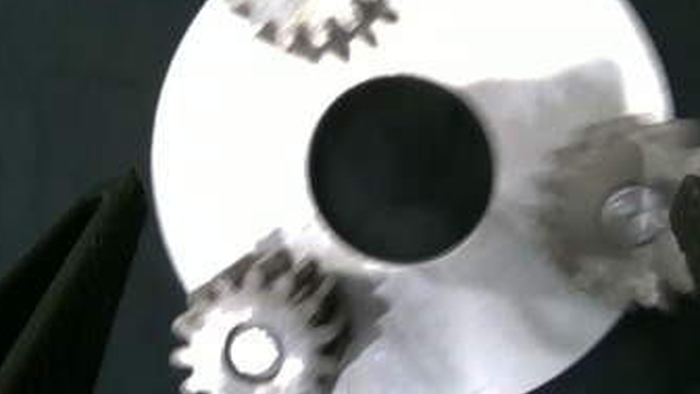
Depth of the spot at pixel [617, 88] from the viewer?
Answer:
17.0 centimetres
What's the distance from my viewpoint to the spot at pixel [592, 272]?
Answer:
15.7 centimetres
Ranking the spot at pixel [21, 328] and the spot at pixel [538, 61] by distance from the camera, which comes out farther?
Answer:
the spot at pixel [538, 61]
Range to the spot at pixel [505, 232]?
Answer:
17.7 centimetres
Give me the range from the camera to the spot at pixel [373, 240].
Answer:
18.8 centimetres
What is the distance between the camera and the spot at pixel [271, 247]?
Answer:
18.6 centimetres
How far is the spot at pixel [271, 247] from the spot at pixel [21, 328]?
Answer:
10.2 centimetres
